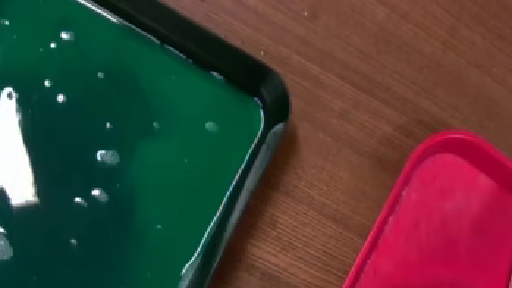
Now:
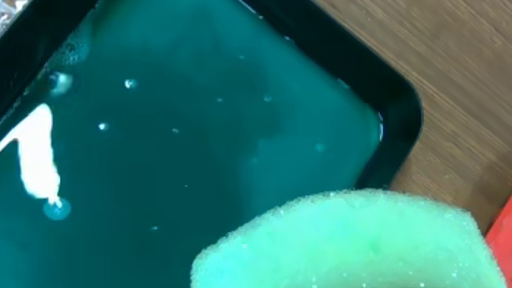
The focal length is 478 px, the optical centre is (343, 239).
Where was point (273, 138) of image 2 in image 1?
[153, 138]
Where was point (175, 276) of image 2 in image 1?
[70, 283]
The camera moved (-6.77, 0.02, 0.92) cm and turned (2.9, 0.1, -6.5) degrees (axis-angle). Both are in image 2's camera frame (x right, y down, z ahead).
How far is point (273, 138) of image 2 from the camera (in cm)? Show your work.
In image 1: (153, 138)
Lens distortion: small
Corrected for the turn = (153, 138) rotated by (-2.9, -0.1, 6.5) degrees = (165, 142)
Parallax in x = 165 − 273 = -108 px
Pixels from centre = 165 − 343 = -178 px
Depth = (focal length × move right − pixels from centre × move ahead) / parallax = (478 × (-6.77) − (-178) × 0.92) / (-108) = (-3236.06 − (-163.76)) / (-108) = -3072.3 / (-108) = 28.4 cm
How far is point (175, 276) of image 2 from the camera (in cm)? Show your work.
In image 1: (70, 283)
Lens distortion: small
Corrected for the turn = (70, 283) rotated by (-2.9, -0.1, 6.5) degrees = (63, 276)
Parallax in x = 63 − 175 = -112 px
Pixels from centre = 63 − 343 = -280 px
Depth = (focal length × move right − pixels from centre × move ahead) / parallax = (478 × (-6.77) − (-280) × 0.92) / (-112) = (-3236.06 − (-257.6)) / (-112) = -2978.46 / (-112) = 26.6 cm
